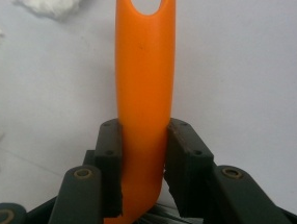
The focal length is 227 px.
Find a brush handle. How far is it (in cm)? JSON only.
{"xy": [144, 97], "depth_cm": 8.6}
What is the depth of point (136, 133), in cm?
9.1
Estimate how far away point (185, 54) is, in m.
0.144
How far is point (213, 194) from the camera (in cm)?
6.9
